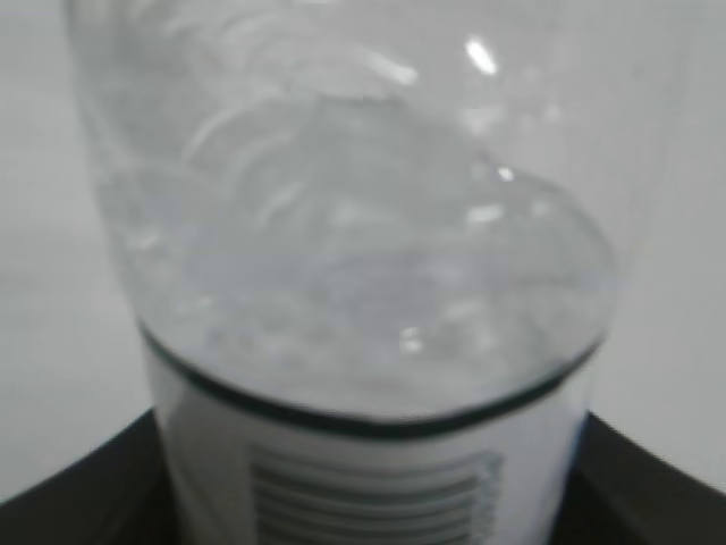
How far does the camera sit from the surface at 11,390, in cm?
Around 32.3 cm.
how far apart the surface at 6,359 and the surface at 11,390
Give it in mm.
Best guess: 21 mm.
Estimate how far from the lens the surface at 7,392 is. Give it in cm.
32.1 cm from the camera.
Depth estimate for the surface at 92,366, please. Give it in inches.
About 14.4 in from the camera.
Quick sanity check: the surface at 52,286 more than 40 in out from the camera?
nope
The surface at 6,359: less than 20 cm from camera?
nope
